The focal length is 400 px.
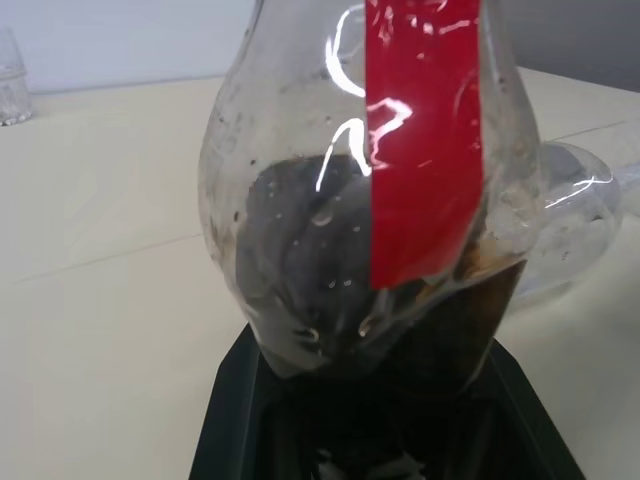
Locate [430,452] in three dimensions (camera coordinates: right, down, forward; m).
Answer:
(0.019, 0.035, 0.066)

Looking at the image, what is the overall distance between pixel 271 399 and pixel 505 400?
1.49 inches

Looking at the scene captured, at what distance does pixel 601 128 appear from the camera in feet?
1.29

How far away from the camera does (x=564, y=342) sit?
0.17 m

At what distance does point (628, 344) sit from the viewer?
16.5cm

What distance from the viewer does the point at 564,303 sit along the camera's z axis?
183 millimetres

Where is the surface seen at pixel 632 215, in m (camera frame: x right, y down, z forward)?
(0.191, -0.016, 0.237)

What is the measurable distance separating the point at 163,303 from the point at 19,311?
6.5cm

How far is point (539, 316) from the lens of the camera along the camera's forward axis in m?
0.18

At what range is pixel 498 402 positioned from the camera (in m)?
0.06

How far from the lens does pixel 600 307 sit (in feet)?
0.59

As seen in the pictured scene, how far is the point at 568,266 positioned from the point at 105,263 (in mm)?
237

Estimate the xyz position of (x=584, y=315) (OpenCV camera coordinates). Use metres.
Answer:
(0.121, 0.033, 0.177)

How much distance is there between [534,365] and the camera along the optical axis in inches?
6.14

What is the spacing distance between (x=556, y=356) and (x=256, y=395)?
0.482 ft

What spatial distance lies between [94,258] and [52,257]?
0.02 meters

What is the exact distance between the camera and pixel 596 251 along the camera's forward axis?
0.20 meters
